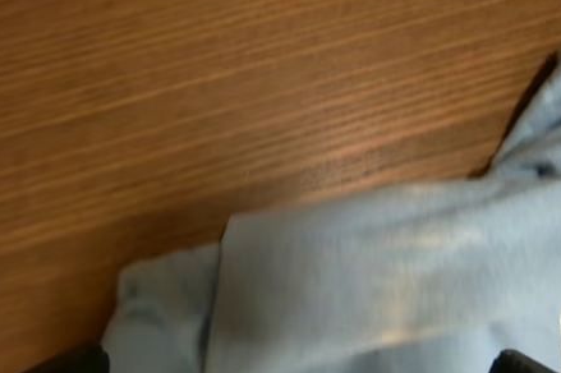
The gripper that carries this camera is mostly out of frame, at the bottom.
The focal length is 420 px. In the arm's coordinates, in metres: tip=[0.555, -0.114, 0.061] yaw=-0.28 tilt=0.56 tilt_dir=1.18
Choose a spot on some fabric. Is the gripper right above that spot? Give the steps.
Fabric: pixel (309, 334)
Spot straight below the gripper: (289, 333)
Error right in the picture: about 0.007 m
Error up in the picture: about 0.000 m
Picture right, in the arm's axes = (cos(yaw), sin(yaw)) = (cos(-0.28), sin(-0.28)) = (0.961, -0.276)
Picture up, in the arm's axes = (-sin(yaw), cos(yaw)) = (0.276, 0.961)
Move = error right * picture right + error up * picture up = 0.007 * (0.961, -0.276) + 0.000 * (0.276, 0.961) = (0.007, -0.002) m
New position = tip + move = (0.555, -0.114) + (0.007, -0.002) = (0.562, -0.116) m
Length of the move = sqrt(0.007^2 + (-0.002)^2) = 0.007 m
Lined up (within 0.02 m)? 0.007 < 0.02, so yes
